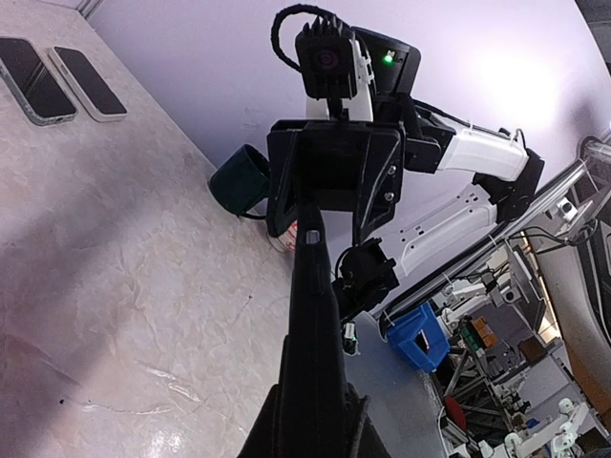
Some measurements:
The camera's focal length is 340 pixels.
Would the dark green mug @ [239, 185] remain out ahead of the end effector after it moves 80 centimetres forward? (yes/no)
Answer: no
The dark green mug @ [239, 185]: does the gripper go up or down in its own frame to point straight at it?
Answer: down
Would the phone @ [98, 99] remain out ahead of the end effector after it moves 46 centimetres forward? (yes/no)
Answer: no
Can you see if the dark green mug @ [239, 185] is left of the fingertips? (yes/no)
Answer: yes
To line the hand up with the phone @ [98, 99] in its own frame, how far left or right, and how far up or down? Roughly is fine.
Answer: 11 inches left, then 3 inches up
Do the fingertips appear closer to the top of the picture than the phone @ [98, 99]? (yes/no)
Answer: no
